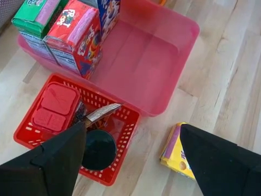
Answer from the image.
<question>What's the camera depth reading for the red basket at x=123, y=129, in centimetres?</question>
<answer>approximately 30.2 centimetres</answer>
